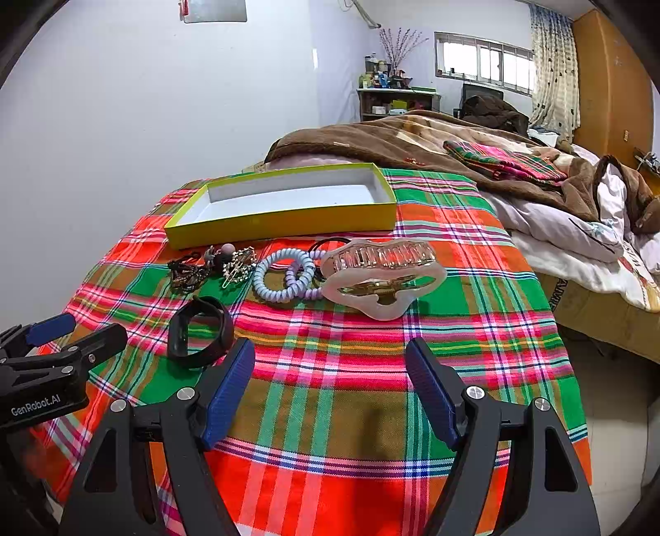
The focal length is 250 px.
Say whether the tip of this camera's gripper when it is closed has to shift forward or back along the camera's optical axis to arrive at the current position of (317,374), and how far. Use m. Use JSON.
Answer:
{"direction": "forward", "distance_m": 0.023}

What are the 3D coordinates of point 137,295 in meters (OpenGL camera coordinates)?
(-0.213, -0.020, -0.226)

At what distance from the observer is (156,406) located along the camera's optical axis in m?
0.063

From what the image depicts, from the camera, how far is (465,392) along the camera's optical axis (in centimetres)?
6.9

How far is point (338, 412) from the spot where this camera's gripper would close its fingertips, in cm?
4.2

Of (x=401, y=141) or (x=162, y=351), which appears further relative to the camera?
(x=401, y=141)

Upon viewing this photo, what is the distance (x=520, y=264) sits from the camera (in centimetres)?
20.9

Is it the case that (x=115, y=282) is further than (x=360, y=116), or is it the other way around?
(x=360, y=116)

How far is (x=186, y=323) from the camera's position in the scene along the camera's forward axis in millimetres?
184

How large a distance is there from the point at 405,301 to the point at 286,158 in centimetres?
54.5

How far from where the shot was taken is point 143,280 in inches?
9.60

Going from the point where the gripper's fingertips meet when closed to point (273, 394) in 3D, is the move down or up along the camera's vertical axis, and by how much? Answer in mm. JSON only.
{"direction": "down", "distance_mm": 36}

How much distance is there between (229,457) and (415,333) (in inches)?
5.79

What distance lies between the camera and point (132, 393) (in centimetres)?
13.6

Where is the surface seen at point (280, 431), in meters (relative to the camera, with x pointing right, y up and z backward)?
(-0.027, -0.089, -0.125)

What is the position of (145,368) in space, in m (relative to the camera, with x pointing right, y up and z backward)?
(-0.147, -0.074, -0.156)

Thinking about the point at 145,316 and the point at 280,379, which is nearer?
the point at 280,379

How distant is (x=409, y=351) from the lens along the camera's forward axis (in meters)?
0.109

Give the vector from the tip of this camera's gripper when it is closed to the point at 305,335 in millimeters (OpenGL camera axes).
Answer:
(-17, -5, -49)

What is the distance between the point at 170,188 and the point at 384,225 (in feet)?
3.371

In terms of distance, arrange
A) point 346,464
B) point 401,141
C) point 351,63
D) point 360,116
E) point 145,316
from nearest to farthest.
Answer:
1. point 346,464
2. point 145,316
3. point 401,141
4. point 351,63
5. point 360,116

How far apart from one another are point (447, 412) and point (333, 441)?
80 millimetres

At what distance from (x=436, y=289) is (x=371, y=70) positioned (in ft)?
8.940

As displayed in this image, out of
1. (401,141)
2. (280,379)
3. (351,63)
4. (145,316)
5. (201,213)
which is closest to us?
(280,379)

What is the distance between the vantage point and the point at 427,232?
261 mm

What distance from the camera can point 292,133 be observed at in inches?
24.87

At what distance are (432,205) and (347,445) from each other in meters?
0.300
